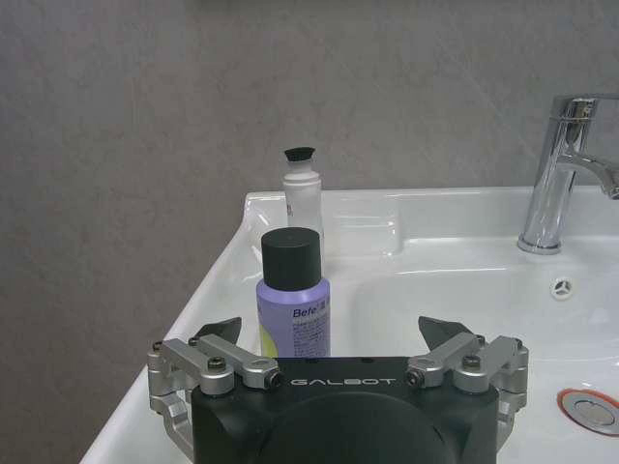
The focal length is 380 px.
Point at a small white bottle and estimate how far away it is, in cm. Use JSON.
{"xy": [302, 181], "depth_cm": 38.7}
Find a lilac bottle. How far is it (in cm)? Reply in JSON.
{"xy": [293, 289], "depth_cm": 20.1}
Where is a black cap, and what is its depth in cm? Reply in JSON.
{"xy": [291, 248], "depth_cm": 19.5}
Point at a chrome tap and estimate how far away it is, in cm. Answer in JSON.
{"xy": [573, 113], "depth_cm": 42.6}
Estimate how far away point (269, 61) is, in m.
0.500
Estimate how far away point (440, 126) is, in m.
0.521
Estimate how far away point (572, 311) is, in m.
0.462
